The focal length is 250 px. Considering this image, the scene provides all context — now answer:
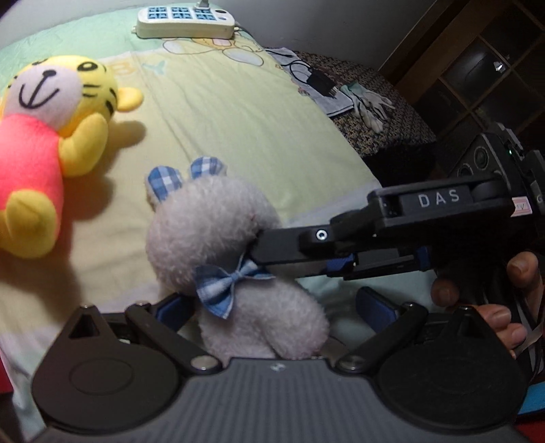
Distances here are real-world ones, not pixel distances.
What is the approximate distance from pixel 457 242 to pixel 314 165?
0.180 meters

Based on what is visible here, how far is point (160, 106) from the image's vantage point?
22.3 centimetres

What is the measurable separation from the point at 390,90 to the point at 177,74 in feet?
3.232

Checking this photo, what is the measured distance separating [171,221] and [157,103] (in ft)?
0.612

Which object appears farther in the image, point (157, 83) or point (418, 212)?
point (157, 83)

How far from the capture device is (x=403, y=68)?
0.995m

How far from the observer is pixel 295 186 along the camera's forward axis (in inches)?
9.58

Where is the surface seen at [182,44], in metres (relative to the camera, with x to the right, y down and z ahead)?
(-0.151, -0.281, 0.293)

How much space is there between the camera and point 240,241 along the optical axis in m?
0.118

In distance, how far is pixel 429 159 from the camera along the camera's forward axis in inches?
41.21

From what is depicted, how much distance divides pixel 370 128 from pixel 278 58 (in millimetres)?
324

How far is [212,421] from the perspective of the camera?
39mm

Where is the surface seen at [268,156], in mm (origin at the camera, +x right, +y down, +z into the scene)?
(-12, -70, 247)

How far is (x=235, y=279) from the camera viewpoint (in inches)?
4.48

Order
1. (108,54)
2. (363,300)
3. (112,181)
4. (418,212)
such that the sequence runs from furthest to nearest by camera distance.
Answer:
(108,54) → (112,181) → (363,300) → (418,212)

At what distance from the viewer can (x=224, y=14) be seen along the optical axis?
0.328 m

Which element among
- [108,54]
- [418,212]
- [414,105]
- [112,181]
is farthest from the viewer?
[414,105]

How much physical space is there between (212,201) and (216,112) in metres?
0.176

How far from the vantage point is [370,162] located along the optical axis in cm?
61.3

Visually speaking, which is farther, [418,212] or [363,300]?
[363,300]

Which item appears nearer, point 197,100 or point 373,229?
point 373,229

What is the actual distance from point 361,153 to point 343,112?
0.452 ft

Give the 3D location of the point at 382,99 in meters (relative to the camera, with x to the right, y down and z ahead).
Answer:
(0.332, -0.417, 0.709)
